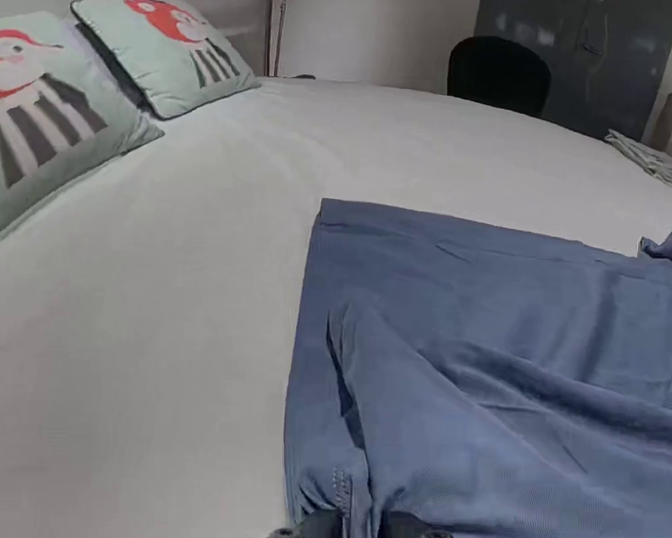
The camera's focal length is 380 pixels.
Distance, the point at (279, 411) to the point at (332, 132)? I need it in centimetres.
About 51.0 centimetres.
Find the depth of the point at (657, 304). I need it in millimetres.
About 267 millimetres.
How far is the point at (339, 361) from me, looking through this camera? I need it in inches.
About 7.7 inches.
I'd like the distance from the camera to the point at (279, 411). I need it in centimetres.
About 18.0 centimetres.
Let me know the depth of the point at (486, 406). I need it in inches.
About 6.9 inches.
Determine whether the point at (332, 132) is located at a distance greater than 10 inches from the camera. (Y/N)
Y.
